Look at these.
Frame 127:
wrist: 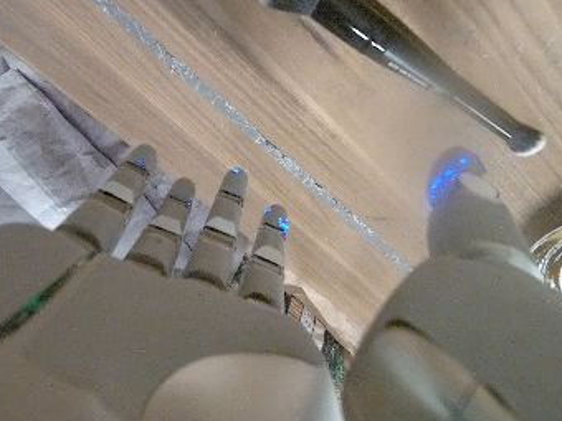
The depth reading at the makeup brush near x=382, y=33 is 17 centimetres.
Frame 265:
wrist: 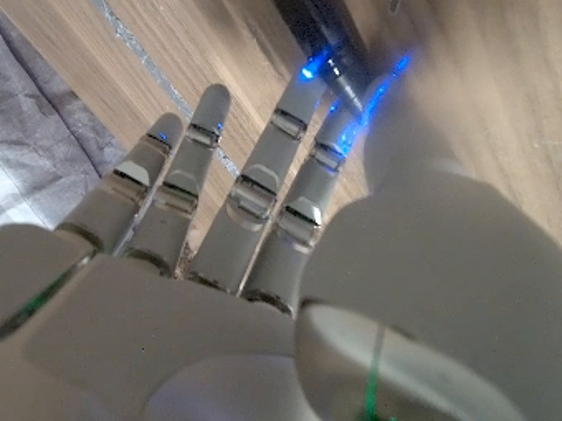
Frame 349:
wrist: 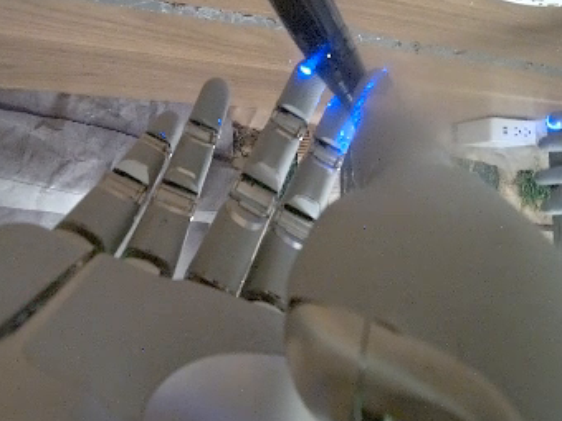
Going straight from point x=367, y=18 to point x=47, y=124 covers 40 centimetres.
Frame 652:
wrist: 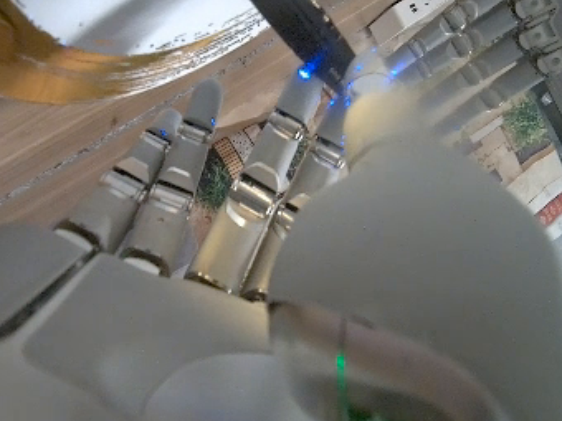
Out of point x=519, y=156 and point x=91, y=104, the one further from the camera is point x=519, y=156.
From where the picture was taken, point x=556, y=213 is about 88 centimetres away.
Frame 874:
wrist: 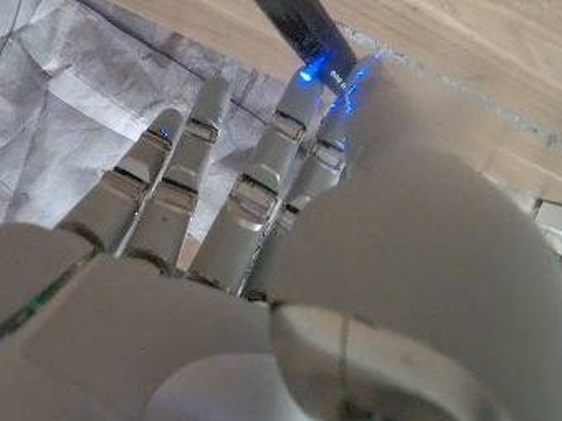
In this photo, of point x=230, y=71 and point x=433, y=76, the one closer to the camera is point x=433, y=76.
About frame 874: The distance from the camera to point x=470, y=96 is 34 centimetres.
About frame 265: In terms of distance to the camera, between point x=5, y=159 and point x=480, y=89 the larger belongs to point x=5, y=159.
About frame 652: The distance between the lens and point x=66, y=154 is 26 centimetres.
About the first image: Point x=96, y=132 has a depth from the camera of 47 centimetres.
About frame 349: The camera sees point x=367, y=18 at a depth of 31 centimetres.
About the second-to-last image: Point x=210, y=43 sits 21 centimetres from the camera.
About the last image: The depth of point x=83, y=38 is 42 centimetres.
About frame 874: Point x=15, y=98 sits 41 centimetres from the camera.
